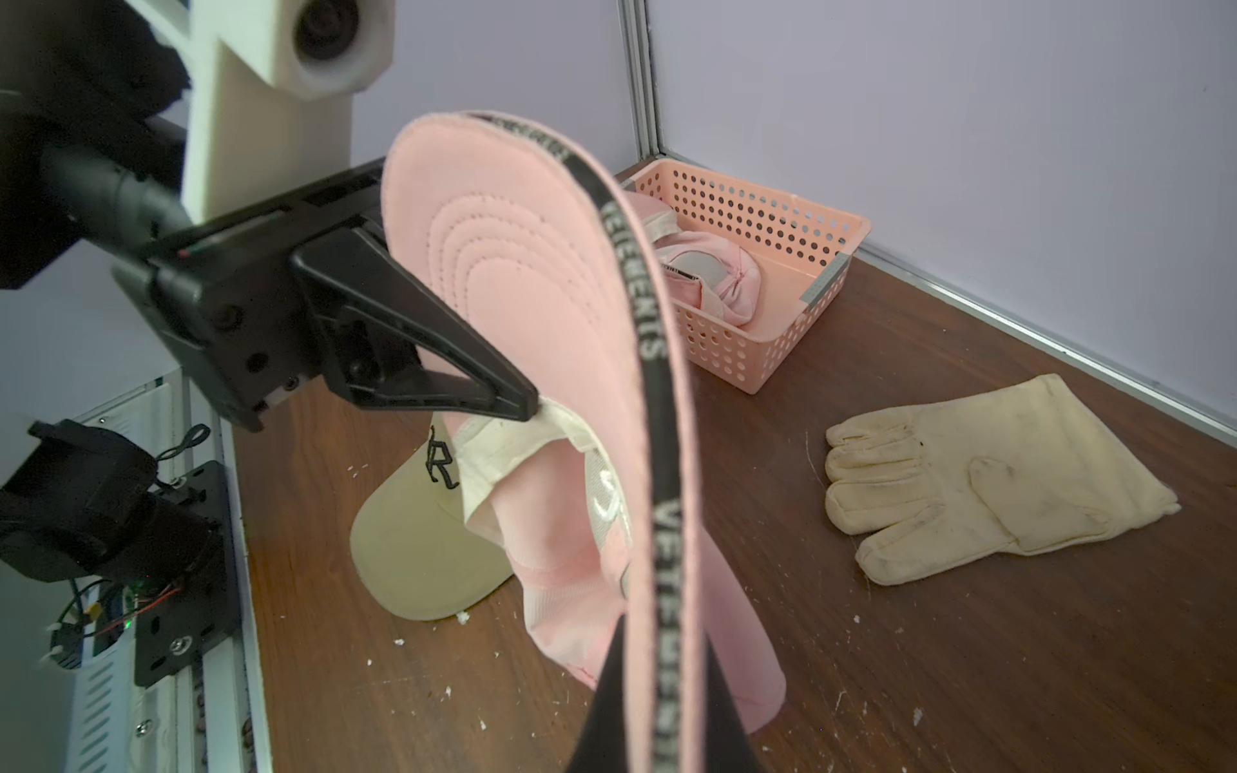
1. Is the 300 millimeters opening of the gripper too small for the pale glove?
No.
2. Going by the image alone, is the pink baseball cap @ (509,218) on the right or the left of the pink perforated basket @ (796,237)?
Left.
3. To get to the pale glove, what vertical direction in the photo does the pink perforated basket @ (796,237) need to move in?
Down.
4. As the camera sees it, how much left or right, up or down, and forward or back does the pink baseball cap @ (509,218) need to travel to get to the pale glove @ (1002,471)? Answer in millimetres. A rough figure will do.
324 millimeters to the right; 98 millimeters down; 255 millimeters forward.
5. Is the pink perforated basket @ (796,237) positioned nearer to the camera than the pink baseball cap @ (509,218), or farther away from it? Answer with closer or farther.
Farther.
